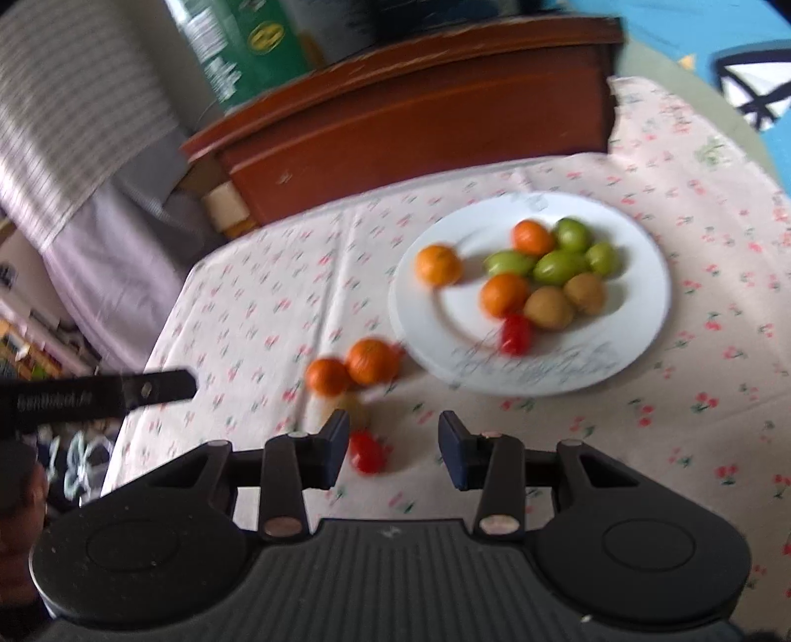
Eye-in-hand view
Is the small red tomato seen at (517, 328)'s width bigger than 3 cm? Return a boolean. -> false
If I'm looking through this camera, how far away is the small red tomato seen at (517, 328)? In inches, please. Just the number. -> 8.1
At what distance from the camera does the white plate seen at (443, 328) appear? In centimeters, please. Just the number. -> 24.4
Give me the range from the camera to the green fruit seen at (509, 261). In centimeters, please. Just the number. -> 23.8
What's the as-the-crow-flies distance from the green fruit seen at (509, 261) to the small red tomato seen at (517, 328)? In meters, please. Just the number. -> 0.056
